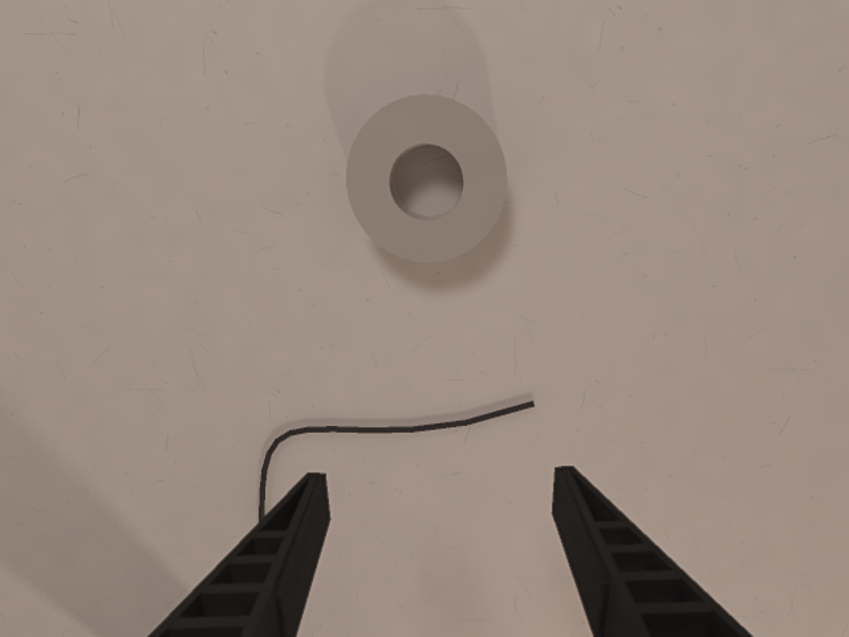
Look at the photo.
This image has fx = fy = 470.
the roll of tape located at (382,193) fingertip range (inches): 5
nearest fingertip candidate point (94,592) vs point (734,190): point (734,190)
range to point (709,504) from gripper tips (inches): 8
